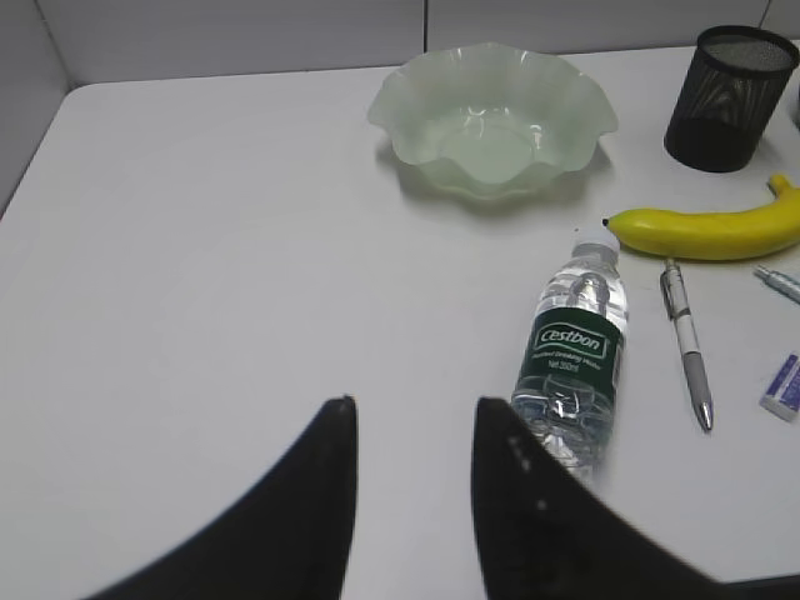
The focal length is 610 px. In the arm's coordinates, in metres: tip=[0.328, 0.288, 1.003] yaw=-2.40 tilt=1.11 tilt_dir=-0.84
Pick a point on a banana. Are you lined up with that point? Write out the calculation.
Banana: pixel (704, 236)
Where the gripper would land if lowered straight down: below the picture
Offset right in the picture: about 0.231 m
Offset up in the picture: about 0.286 m
Picture right, in the arm's axes = (cos(yaw), sin(yaw)) = (cos(-2.40), sin(-2.40)) = (-0.737, -0.675)
Picture up, in the arm's axes = (-sin(yaw), cos(yaw)) = (0.675, -0.737)
Move = offset right * picture right + offset up * picture up = 0.231 * (-0.737, -0.675) + 0.286 * (0.675, -0.737) = (0.023, -0.367) m
Target = tip + move = (0.328, 0.288) + (0.023, -0.367) = (0.351, -0.079) m
Distance to move = sqrt(0.023^2 + (-0.367)^2) = 0.368 m
Lined up (within 0.02 m)? 0.368 >= 0.02, so no
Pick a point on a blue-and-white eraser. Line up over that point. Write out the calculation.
Blue-and-white eraser: pixel (781, 399)
Where the gripper would land if lowered straight down: below the picture
Offset right in the picture: about 0.240 m
Offset up in the picture: about 0.152 m
Picture right, in the arm's axes = (cos(yaw), sin(yaw)) = (cos(-2.40), sin(-2.40)) = (-0.737, -0.675)
Picture up, in the arm's axes = (-sin(yaw), cos(yaw)) = (0.675, -0.737)
Move = offset right * picture right + offset up * picture up = 0.240 * (-0.737, -0.675) + 0.152 * (0.675, -0.737) = (-0.074, -0.274) m
Target = tip + move = (0.328, 0.288) + (-0.074, -0.274) = (0.254, 0.014) m
Distance to move = sqrt((-0.074)^2 + (-0.274)^2) = 0.284 m
Lined up already (within 0.02 m)? 0.284 >= 0.02, so no
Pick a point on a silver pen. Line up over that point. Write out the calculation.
Silver pen: pixel (673, 290)
Where the gripper would land if lowered straight down: below the picture
Offset right in the picture: about 0.203 m
Offset up in the picture: about 0.250 m
Picture right, in the arm's axes = (cos(yaw), sin(yaw)) = (cos(-2.40), sin(-2.40)) = (-0.737, -0.675)
Picture up, in the arm's axes = (-sin(yaw), cos(yaw)) = (0.675, -0.737)
Move = offset right * picture right + offset up * picture up = 0.203 * (-0.737, -0.675) + 0.250 * (0.675, -0.737) = (0.019, -0.321) m
Target = tip + move = (0.328, 0.288) + (0.019, -0.321) = (0.347, -0.033) m
Distance to move = sqrt(0.019^2 + (-0.321)^2) = 0.322 m
Lined up already (within 0.02 m)? 0.322 >= 0.02, so no
